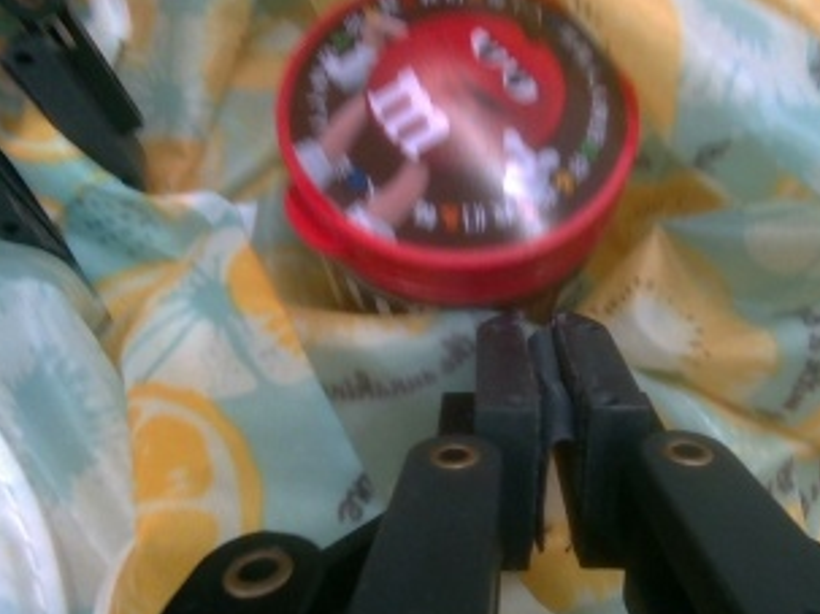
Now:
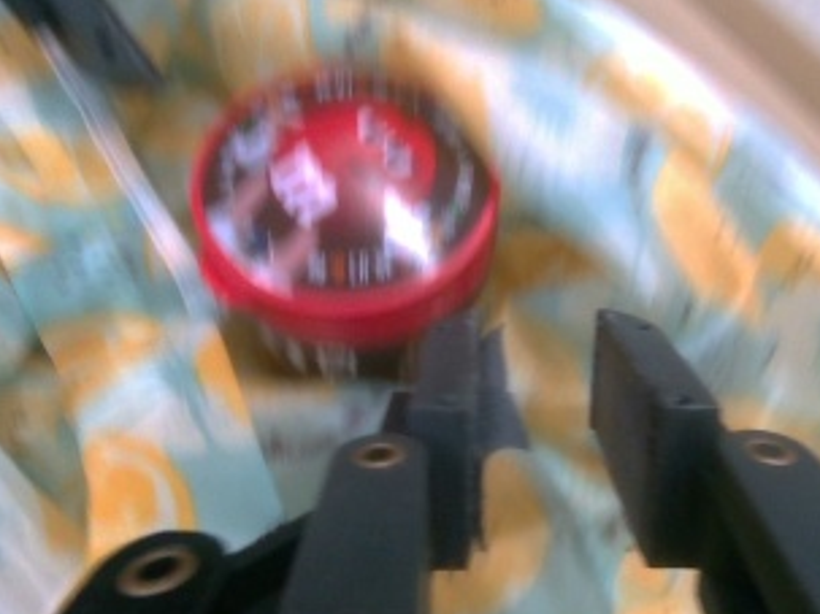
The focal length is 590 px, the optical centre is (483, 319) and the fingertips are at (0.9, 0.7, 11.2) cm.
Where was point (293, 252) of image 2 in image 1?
[397, 191]
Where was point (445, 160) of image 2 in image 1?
[575, 89]
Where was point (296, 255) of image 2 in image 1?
[400, 194]
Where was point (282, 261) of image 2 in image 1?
[384, 200]
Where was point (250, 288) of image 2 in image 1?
[345, 228]
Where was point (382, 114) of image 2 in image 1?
[500, 27]
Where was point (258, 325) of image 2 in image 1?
[348, 270]
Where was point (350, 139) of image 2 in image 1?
[463, 57]
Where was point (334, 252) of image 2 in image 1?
[444, 196]
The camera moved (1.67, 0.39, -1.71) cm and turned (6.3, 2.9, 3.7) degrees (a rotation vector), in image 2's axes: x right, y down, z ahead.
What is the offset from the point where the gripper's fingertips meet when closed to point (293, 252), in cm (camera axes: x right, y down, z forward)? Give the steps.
Same point in image 1: (397, 191)
Lens distortion: small
Corrected for the turn = (397, 191) rotated by (-6.3, -2.9, -3.7) degrees = (362, 263)
Disparity in x = 362 - 293 = 69 px
Pixels from centre = 362 - 483 = -121 px
Depth = (focal length · move right - pixels from centre · move ahead) / disparity = (590 · 1.67 - (-121) · (-1.71)) / 69 = (985.3 - 206.91) / 69 = 778.39 / 69 = 11.3 cm
Right of the camera = (x - centre x) · depth / focal length = (293 - 483) · 11.3 / 590 = -3.6 cm
Down from the camera = (y - centre y) · depth / focal length = (252 - 319) · 11.3 / 590 = -1.3 cm
Offset = (right, down, depth) - fingertips = (-3.6, -1.3, 11.3) - (0.9, 0.7, 11.2) = (-4.5, -2.0, 0.1) cm
If I closed now, would that point be between the fingertips? maybe
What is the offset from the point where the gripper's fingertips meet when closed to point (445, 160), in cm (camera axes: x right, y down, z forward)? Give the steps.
Same point in image 1: (575, 89)
Lens distortion: small
Corrected for the turn = (575, 89) rotated by (-6.3, -2.9, -3.7) degrees = (530, 158)
Disparity in x = 530 - 445 = 85 px
Pixels from centre = 530 - 483 = 47 px
Depth = (focal length · move right - pixels from centre · move ahead) / disparity = (590 · 1.67 - 47 · (-1.71)) / 85 = (985.3 - (-80.37)) / 85 = 1065.67 / 85 = 12.5 cm
Right of the camera = (x - centre x) · depth / focal length = (445 - 483) · 12.5 / 590 = -0.8 cm
Down from the camera = (y - centre y) · depth / focal length = (160 - 319) · 12.5 / 590 = -3.4 cm
Offset = (right, down, depth) - fingertips = (-0.8, -3.4, 12.5) - (0.9, 0.7, 11.2) = (-1.7, -4.1, 1.3) cm
If I closed now, would that point be between the fingertips? no
